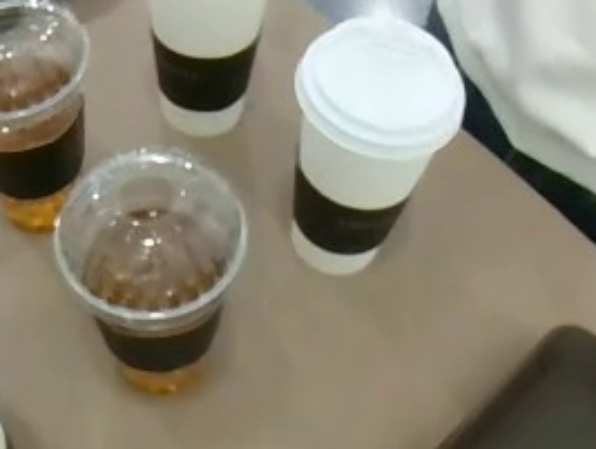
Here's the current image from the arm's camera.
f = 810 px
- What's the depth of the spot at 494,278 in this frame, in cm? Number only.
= 56.0
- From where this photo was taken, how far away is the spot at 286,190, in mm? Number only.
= 575
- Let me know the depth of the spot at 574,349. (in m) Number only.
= 0.517
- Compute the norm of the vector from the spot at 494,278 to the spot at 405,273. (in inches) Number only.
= 2.6
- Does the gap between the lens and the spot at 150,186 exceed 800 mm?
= No.
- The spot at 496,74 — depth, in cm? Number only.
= 64.7
